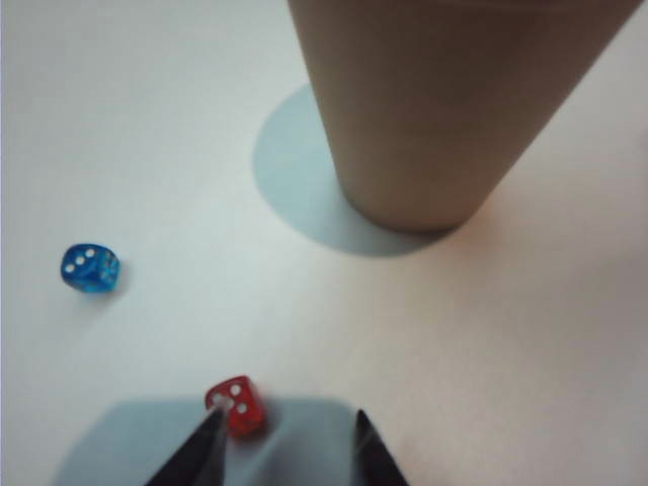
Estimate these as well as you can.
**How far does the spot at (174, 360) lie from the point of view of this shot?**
About 5.2 in.

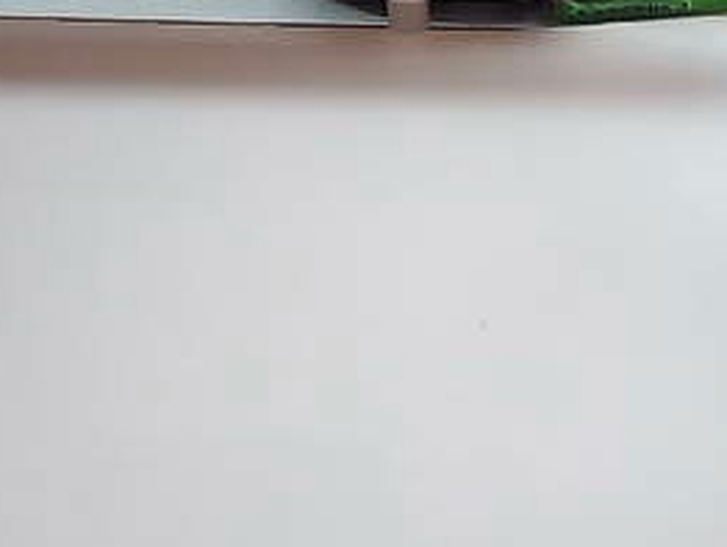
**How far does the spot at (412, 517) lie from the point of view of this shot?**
About 13.9 in.

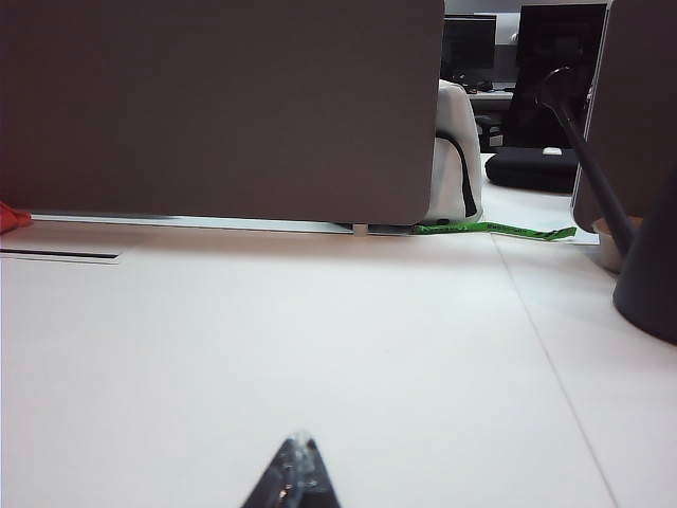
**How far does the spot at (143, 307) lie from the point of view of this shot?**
About 20.8 in.

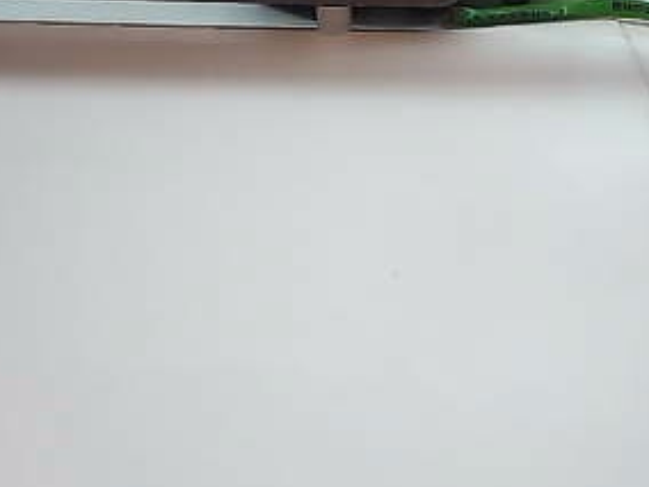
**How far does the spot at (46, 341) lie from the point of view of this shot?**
About 16.0 in.

